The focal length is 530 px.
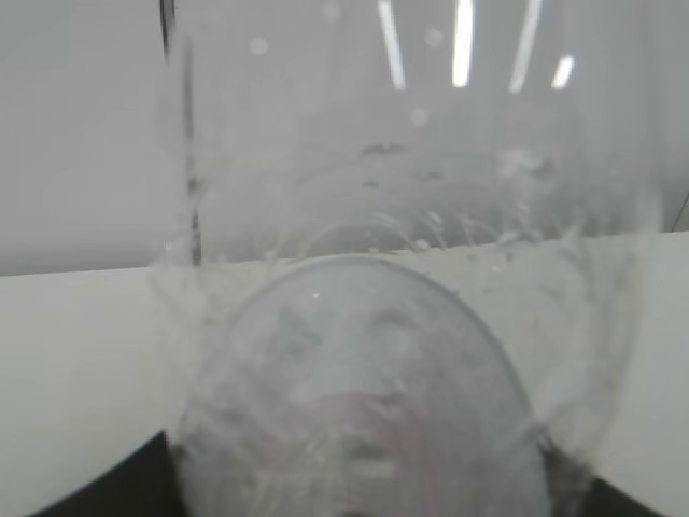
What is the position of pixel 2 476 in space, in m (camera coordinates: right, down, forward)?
(-0.130, 0.089, 0.201)

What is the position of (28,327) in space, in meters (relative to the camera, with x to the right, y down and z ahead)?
(-0.159, 0.044, 0.269)

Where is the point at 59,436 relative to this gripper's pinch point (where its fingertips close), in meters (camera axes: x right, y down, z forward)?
(-0.118, 0.048, 0.097)

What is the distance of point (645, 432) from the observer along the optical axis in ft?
0.794

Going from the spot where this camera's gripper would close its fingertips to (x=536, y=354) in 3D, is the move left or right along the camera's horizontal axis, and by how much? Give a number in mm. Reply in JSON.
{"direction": "right", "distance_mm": 99}

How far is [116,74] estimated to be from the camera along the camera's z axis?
0.283m

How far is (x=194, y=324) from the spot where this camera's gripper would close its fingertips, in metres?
0.179

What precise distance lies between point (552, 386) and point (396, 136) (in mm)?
188

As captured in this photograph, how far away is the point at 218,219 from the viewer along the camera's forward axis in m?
0.353

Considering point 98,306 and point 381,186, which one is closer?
point 98,306

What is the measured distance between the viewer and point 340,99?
34.2 cm

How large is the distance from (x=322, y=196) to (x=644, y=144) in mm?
244

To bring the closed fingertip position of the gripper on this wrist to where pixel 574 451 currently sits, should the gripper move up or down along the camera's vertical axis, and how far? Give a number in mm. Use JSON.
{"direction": "down", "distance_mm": 58}

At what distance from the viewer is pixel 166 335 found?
0.273m

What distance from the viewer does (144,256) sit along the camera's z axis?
34.6 centimetres

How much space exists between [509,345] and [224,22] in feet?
0.757

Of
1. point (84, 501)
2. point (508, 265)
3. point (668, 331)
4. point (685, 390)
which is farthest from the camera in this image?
point (508, 265)

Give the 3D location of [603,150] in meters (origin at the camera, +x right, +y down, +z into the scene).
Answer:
(0.192, -0.067, 0.395)

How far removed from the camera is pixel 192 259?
0.336 meters

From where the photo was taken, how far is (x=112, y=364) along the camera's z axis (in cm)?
25.3

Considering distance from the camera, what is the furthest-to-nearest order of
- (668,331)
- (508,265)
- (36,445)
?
(508,265), (668,331), (36,445)

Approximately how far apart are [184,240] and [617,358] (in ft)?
0.875

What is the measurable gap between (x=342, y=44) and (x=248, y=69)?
5.9cm

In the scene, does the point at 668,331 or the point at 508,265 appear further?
the point at 508,265

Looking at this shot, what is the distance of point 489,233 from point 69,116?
286 millimetres

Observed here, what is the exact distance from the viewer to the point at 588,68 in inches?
14.16

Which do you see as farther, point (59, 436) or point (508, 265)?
point (508, 265)
